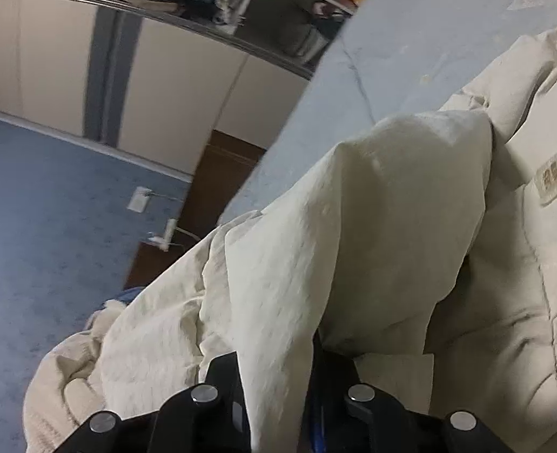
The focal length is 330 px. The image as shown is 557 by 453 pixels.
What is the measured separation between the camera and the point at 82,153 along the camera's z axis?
1.692 metres

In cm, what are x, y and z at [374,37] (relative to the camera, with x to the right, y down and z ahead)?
(17.7, -35.9, 53.4)

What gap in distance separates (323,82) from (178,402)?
2.548 ft

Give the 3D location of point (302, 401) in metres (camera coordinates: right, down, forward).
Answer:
(0.006, 0.046, 0.080)

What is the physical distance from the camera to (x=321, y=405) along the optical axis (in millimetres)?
76

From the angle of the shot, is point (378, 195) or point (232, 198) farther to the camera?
point (232, 198)

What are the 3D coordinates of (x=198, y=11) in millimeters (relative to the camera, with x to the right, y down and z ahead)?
(-369, -997, 1265)

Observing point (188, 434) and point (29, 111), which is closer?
point (188, 434)

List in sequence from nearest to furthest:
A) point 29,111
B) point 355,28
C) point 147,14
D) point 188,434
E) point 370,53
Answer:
point 188,434 < point 370,53 < point 355,28 < point 147,14 < point 29,111

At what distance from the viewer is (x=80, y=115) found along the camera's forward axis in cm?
156.0

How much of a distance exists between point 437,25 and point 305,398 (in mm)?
458

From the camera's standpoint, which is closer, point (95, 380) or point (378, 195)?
point (378, 195)

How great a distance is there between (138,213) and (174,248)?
0.336m

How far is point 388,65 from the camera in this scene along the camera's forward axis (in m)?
0.453

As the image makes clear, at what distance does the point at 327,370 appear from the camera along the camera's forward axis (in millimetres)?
90

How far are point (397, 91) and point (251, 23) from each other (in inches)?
52.88

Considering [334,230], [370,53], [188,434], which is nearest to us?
[188,434]

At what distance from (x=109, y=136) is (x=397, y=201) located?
1.930 m

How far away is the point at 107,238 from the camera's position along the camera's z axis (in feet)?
5.054

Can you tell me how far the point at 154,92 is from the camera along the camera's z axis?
1449mm

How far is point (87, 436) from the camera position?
0.055 meters

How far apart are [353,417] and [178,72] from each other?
1.579m

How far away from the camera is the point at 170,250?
5.066 feet
